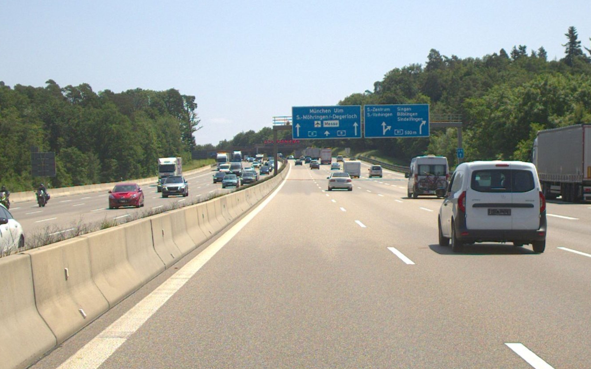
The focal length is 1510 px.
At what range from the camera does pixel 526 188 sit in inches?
1092

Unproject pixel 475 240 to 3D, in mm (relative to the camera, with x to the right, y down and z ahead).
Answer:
(3391, 1044, 28508)

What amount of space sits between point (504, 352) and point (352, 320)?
2.93 meters

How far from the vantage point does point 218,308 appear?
56.2ft

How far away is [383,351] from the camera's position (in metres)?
13.1

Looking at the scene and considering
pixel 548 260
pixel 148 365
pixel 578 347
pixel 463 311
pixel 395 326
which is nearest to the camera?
pixel 148 365

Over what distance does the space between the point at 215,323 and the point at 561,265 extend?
1144 cm

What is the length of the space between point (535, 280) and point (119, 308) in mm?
7520

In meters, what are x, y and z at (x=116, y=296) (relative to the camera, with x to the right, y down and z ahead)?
(-1.96, 1.22, 16.59)

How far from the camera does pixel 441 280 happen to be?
2189cm

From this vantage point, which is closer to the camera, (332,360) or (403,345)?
(332,360)

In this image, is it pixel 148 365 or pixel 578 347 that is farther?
pixel 578 347

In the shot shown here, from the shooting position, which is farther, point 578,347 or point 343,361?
point 578,347

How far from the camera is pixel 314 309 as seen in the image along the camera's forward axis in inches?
677

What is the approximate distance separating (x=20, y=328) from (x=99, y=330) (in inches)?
109

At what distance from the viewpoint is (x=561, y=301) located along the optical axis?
60.1 ft

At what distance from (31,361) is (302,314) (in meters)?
5.37

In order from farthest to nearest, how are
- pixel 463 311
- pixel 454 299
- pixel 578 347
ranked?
pixel 454 299 > pixel 463 311 > pixel 578 347

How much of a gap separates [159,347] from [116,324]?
1.91 m

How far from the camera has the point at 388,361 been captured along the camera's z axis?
1255 cm

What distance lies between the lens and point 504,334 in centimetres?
1464

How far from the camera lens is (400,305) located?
17.7m

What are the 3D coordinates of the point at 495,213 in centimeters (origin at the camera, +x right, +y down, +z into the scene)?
(367, 53, 2775)
